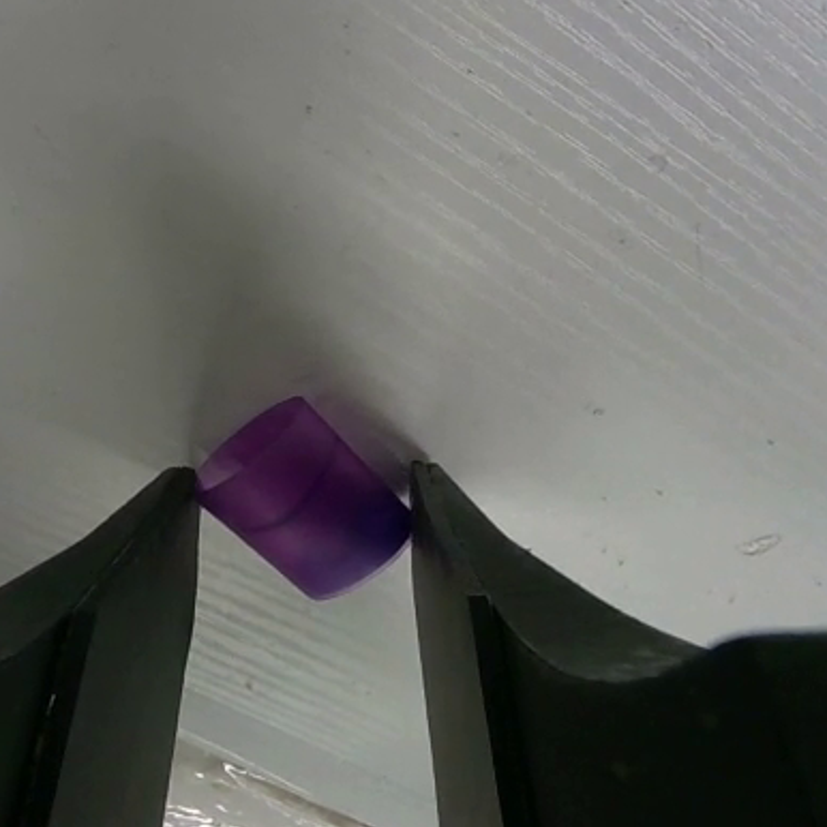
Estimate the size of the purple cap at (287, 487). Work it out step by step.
Physical span ≈ 3.4 cm
Opposite edges: (236, 433), (370, 574)
Span in the image = √((370 − 236)² + (574 − 433)²) = 195 px
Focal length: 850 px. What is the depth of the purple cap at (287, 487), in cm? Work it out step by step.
Depth = focal length × physical span / span in the image = 850 × 3.4 / 195 = 14.8 cm
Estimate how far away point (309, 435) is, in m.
0.142
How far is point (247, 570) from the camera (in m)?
0.165
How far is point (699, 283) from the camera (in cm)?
12.9
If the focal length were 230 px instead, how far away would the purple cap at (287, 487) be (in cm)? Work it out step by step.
Depth = focal length × physical span / span in the image = 230 × 3.4 / 195 = 4.0 cm
